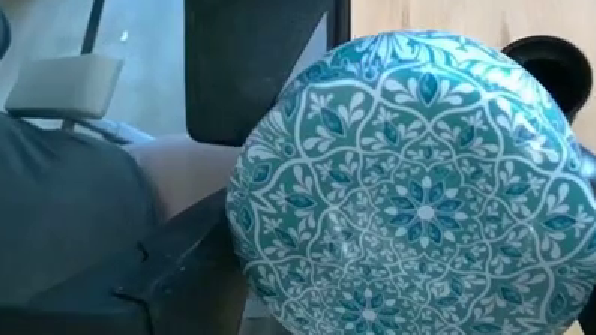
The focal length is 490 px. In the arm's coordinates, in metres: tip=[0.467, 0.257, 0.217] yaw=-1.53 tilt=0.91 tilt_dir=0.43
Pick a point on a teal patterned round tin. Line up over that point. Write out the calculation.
Teal patterned round tin: at (415, 203)
Spot straight below the gripper: (410, 193)
Gap right in the image ~ 0.011 m
Gap up in the image ~ -0.010 m
Image right, in the arm's axes = (cos(yaw), sin(yaw)) = (cos(-1.53), sin(-1.53)) = (0.041, -0.999)
Image up, in the arm's axes = (-sin(yaw), cos(yaw)) = (0.999, 0.041)
Move = gap right * image right + gap up * image up = 0.011 * (0.041, -0.999) + (-0.010) * (0.999, 0.041) = (-0.010, -0.011) m
Target = tip + move = (0.467, 0.257) + (-0.010, -0.011) = (0.457, 0.246) m
Distance to move = sqrt((-0.010)**2 + (-0.011)**2) = 0.015 m
Lined up already (within 0.02 m)? 0.015 < 0.02, so yes
